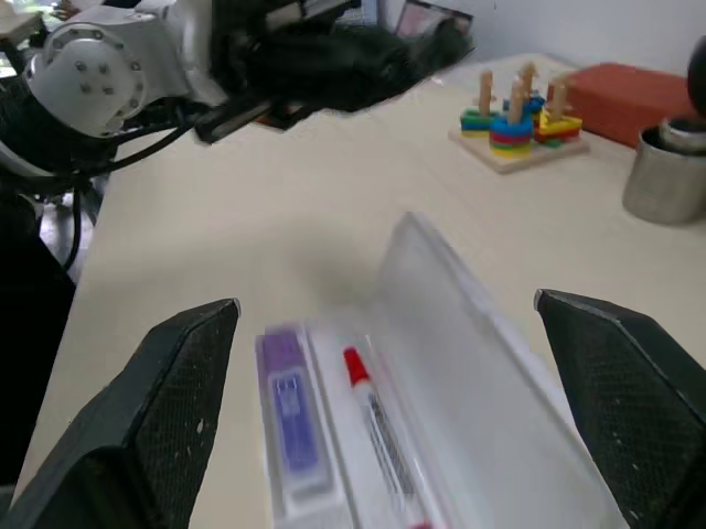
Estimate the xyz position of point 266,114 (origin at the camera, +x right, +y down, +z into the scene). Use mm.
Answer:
(-40, -75, 213)

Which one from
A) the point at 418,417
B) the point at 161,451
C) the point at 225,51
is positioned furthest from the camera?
the point at 418,417

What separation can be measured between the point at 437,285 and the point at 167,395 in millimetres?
199

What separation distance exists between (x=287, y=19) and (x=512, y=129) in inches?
15.09

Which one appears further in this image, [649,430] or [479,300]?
[479,300]

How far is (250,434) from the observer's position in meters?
0.269

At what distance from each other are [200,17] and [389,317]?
0.207 meters

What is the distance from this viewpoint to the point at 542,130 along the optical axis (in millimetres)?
517

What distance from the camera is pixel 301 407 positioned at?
0.276 meters

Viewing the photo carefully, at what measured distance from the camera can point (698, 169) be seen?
36.3 centimetres

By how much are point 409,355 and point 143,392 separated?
0.227 m

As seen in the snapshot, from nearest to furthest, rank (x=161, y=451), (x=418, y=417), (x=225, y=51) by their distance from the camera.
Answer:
(x=161, y=451) < (x=225, y=51) < (x=418, y=417)

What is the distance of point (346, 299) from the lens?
35.7cm

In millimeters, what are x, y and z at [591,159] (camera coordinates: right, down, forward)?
(297, -130, 519)

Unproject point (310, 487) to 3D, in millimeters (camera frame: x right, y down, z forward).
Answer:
(-20, 123, 239)

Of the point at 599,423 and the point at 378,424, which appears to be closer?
the point at 599,423

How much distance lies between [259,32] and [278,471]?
0.759 ft

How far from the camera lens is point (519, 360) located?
0.181 meters

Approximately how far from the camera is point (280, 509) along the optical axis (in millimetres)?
233

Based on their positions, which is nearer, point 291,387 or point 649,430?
point 649,430

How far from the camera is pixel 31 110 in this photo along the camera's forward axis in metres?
0.246

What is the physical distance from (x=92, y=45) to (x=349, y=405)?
0.252 meters

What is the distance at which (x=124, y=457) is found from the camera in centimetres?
5.6
